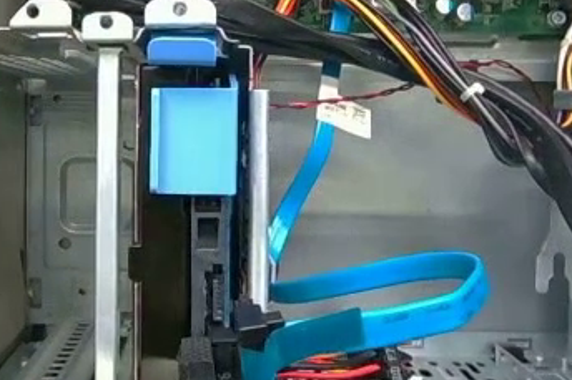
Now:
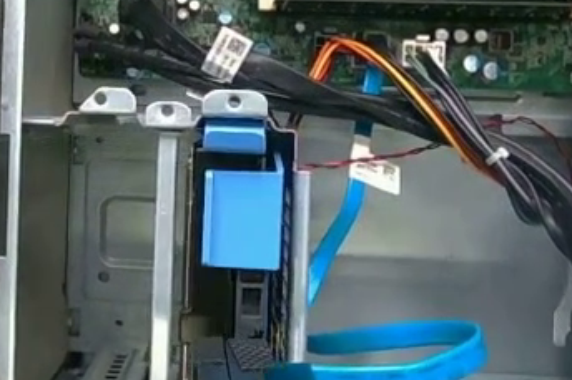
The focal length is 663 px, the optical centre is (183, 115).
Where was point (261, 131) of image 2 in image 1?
[212, 42]
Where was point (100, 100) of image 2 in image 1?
[32, 13]
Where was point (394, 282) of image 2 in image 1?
[371, 240]
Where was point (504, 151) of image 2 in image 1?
[479, 87]
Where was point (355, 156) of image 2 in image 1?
[322, 97]
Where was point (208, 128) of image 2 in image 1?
[152, 40]
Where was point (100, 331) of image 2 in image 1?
[62, 301]
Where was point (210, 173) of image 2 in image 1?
[157, 90]
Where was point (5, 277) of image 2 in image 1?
out of view
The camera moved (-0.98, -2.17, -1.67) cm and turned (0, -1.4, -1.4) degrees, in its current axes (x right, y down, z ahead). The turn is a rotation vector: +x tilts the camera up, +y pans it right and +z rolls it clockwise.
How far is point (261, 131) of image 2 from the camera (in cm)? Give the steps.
In image 1: (212, 42)
Lens distortion: small
Corrected for the turn = (212, 42) rotated by (0, 1.4, 1.4) degrees = (230, 43)
Parallax in y = 43 - 131 = -88 px
Pixels from centre = 43 - 115 = -72 px
Depth = (focal length × move down - pixels from centre × move ahead) / parallax = (663 × (-2.17) - (-72) × (-1.67)) / (-88) = (-1438.71 - 120.24) / (-88) = -1558.95 / (-88) = 17.7 cm
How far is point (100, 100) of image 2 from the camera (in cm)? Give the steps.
In image 1: (32, 13)
Lens distortion: small
Corrected for the turn = (32, 13) rotated by (0, 1.4, 1.4) degrees = (51, 10)
Parallax in y = 10 - 100 = -90 px
Pixels from centre = 10 - 115 = -105 px
Depth = (focal length × move down - pixels from centre × move ahead) / parallax = (663 × (-2.17) - (-105) × (-1.67)) / (-90) = (-1438.71 - 175.35) / (-90) = -1614.06 / (-90) = 17.9 cm
